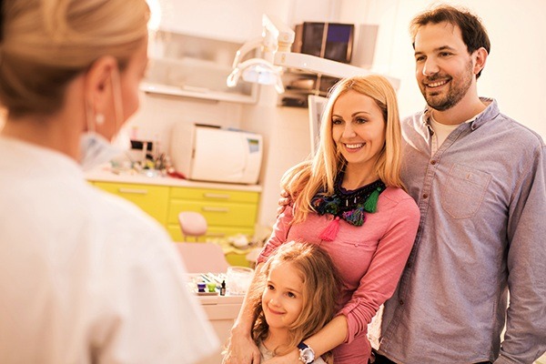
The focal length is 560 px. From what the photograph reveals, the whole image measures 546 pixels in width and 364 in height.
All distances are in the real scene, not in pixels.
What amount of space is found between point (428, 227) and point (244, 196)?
306 cm

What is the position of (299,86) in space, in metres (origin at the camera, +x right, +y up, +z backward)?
(0.21, 0.75, -4.38)

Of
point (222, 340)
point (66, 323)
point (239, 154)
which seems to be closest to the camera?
point (66, 323)

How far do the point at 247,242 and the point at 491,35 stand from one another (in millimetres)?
2364

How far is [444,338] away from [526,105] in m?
1.39

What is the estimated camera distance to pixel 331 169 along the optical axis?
1.80 meters

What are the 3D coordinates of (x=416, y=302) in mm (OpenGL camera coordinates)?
(436, -367, -1696)

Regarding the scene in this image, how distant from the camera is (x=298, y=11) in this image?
4.47 meters

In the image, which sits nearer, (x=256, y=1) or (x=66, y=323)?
(x=66, y=323)

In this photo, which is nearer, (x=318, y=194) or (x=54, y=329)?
(x=54, y=329)

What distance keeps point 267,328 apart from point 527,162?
921mm

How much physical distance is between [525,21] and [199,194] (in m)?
2.76

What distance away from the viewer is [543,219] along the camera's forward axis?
156 centimetres

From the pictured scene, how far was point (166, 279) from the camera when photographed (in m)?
0.79

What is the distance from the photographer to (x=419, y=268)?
1697mm

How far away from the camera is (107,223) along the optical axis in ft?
2.43

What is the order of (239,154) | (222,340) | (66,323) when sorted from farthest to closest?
1. (239,154)
2. (222,340)
3. (66,323)

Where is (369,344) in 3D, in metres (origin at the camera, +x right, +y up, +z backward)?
(0.30, -0.51, -1.75)

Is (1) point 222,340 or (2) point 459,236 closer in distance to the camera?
(2) point 459,236

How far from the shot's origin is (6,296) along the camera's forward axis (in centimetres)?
71

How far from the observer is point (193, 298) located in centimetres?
83

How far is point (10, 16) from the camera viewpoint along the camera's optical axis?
2.39ft

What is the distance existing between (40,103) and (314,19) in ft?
13.3
